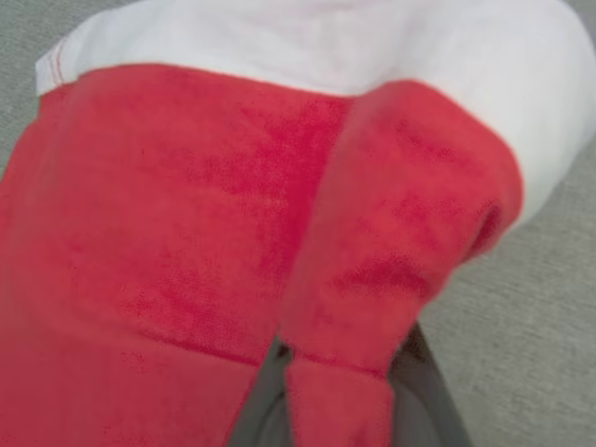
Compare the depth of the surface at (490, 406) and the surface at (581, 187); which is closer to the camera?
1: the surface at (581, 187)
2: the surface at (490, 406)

2

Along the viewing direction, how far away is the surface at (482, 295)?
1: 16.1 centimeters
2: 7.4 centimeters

1

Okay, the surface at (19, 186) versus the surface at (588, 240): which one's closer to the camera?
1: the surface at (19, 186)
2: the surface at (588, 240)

2

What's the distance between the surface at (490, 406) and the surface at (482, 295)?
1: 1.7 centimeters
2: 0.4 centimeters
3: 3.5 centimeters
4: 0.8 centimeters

3

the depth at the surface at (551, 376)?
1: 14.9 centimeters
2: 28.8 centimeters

1

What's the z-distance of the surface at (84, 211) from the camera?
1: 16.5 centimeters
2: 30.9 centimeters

1

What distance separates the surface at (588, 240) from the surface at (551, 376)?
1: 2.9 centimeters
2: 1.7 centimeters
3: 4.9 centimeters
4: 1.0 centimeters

3

